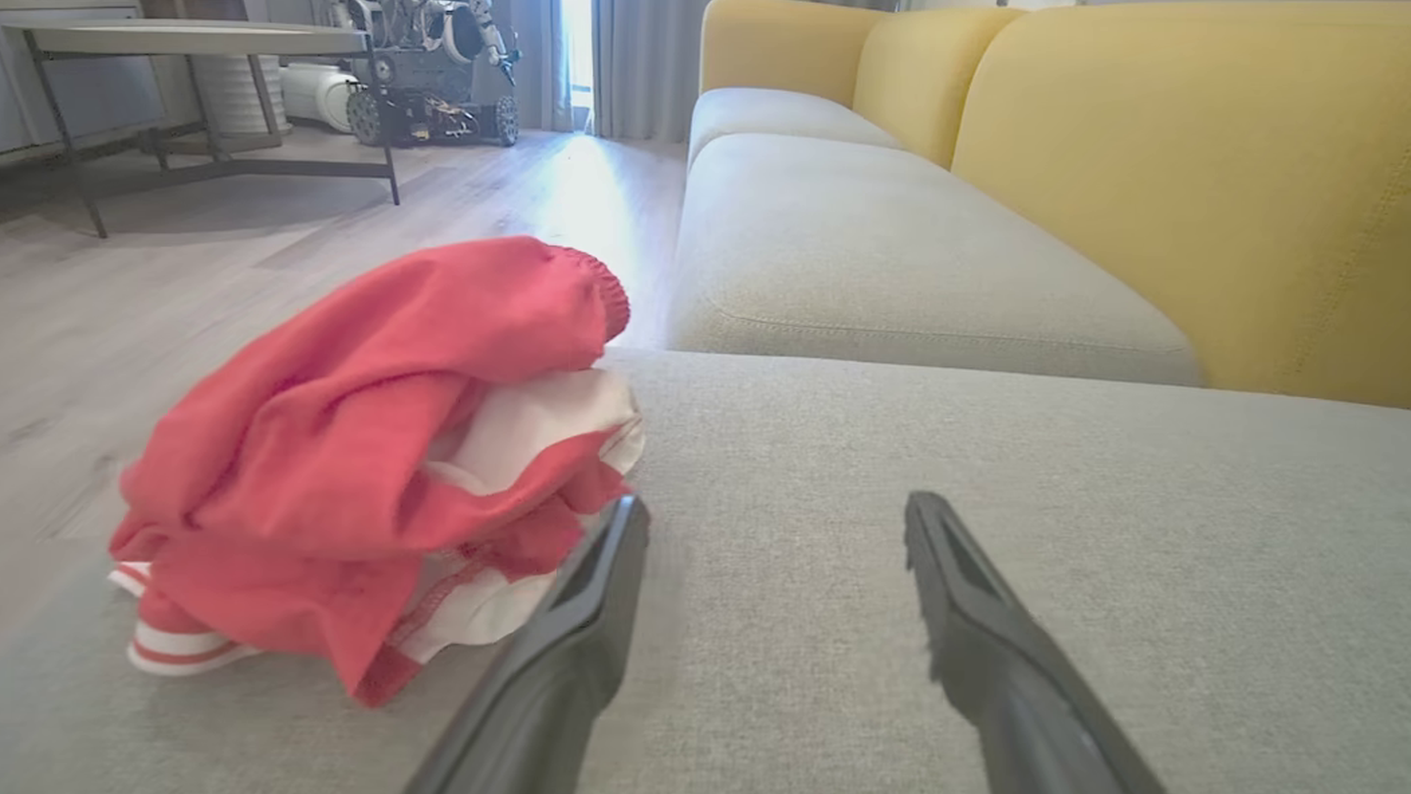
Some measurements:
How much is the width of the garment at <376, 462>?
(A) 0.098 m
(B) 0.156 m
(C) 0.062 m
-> B
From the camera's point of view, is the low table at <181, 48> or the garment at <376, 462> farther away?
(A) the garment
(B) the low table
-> B
